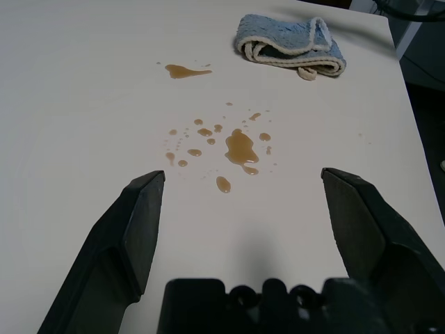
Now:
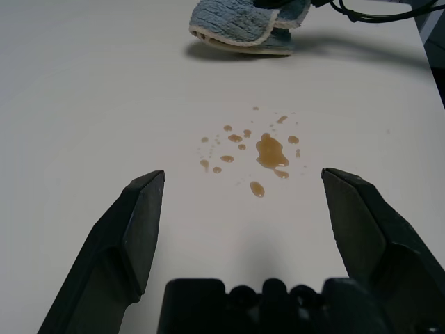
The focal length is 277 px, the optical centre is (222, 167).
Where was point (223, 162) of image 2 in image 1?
[190, 156]
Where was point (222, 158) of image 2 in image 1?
[189, 151]
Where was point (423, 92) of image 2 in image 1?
[394, 99]
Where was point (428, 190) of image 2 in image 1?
[395, 192]
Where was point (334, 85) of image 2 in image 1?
[310, 86]
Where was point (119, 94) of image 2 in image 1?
[86, 81]
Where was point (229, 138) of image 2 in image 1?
[199, 131]
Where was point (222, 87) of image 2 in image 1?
[197, 81]
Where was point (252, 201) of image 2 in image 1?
[216, 196]
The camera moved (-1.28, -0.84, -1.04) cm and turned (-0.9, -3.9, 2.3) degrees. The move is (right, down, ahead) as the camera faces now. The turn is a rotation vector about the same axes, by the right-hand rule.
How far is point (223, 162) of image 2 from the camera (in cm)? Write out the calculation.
Match in image 1: (190, 156)
Lens distortion: small
Corrected for the turn = (190, 156) rotated by (0.9, 3.9, -2.3) degrees = (208, 153)
Disparity in x = 208 − 223 = -15 px
Pixels from centre = 208 − 222 = -14 px
Depth = (focal length × move right − pixels from centre × move ahead) / disparity = (277 × (-1.28) − (-14) × (-1.04)) / (-15) = (-354.56 − 14.56) / (-15) = -369.12 / (-15) = 24.6 cm
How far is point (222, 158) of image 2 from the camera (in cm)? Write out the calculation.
Match in image 1: (189, 151)
Lens distortion: small
Corrected for the turn = (189, 151) rotated by (0.9, 3.9, -2.3) degrees = (207, 148)
Disparity in x = 207 − 222 = -15 px
Pixels from centre = 207 − 222 = -15 px
Depth = (focal length × move right − pixels from centre × move ahead) / disparity = (277 × (-1.28) − (-15) × (-1.04)) / (-15) = (-354.56 − 15.6) / (-15) = -370.16 / (-15) = 24.7 cm
